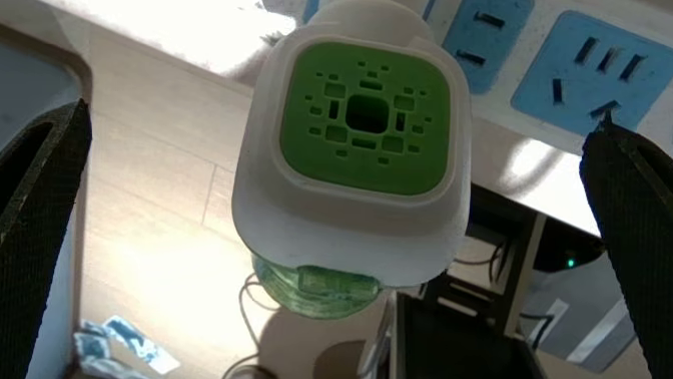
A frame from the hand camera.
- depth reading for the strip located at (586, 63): 0.6 feet.
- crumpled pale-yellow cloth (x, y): Can't see any crumpled pale-yellow cloth.
